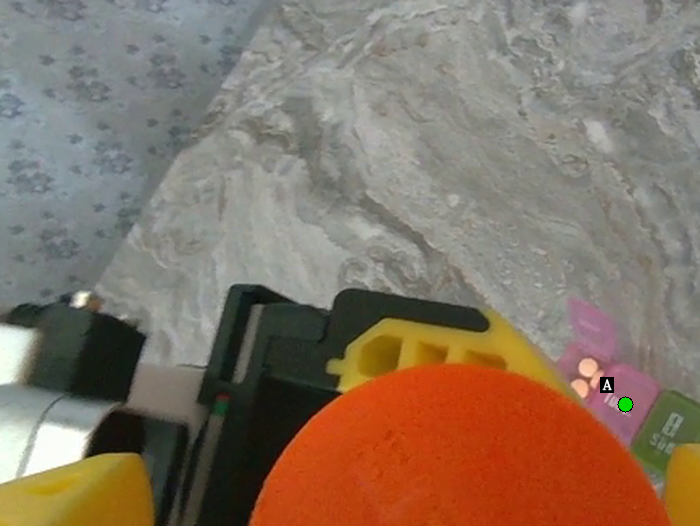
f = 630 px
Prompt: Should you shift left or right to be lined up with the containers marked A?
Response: right

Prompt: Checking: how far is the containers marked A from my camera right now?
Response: 0.340 metres

